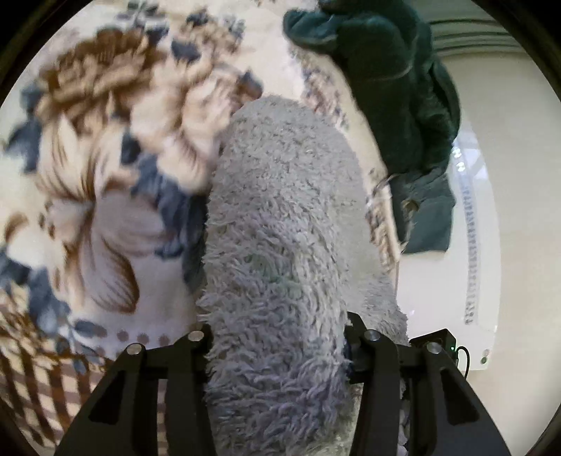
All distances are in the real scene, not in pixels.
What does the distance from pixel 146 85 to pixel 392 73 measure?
56.1 centimetres

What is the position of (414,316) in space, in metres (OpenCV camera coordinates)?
(0.508, 0.304, 0.668)

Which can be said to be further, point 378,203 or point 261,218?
point 378,203

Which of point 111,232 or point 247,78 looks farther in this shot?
point 247,78

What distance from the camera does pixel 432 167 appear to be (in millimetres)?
654

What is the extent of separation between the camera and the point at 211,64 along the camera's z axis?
0.208 meters

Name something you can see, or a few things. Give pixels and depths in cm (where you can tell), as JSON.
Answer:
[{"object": "pants", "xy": [281, 228], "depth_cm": 9.7}, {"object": "dark green garment", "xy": [396, 88], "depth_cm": 42.3}, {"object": "floral blanket", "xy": [105, 176], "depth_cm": 13.2}, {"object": "pale floor", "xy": [508, 245]}]

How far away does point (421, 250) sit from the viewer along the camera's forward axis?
2.339 ft

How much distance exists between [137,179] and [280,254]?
0.154m

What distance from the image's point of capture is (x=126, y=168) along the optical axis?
0.482ft

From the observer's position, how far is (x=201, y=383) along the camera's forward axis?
0.060 m

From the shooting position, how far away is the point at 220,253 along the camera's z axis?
102 millimetres

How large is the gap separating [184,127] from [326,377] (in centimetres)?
24.1

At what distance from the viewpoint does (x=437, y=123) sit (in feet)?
1.807

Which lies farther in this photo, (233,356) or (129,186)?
(129,186)

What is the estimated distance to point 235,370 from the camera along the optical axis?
2.47 inches

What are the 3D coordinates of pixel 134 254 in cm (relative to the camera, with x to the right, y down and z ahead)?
(-12.5, 1.6, 15.1)

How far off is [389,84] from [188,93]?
51.6cm
